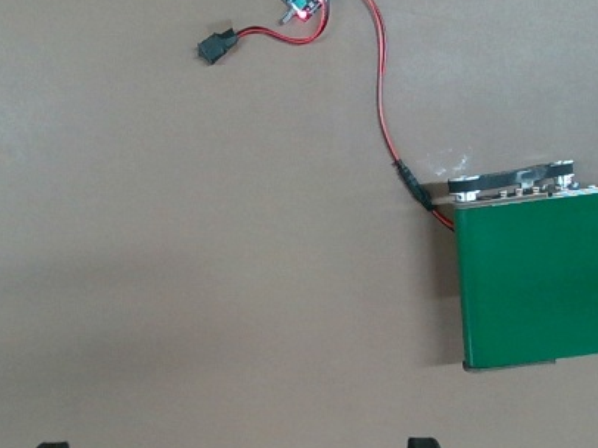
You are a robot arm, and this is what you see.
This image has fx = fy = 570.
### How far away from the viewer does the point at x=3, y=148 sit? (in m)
The depth of the point at x=3, y=148 is 0.547 metres.

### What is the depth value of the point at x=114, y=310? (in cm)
The camera sees the point at x=114, y=310 at a depth of 57.4 centimetres.

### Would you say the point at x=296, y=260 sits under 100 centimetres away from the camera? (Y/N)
Y

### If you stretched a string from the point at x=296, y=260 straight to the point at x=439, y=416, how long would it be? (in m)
As the crow flies, the point at x=296, y=260 to the point at x=439, y=416 is 0.228 metres.

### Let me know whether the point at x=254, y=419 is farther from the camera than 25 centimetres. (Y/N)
Y

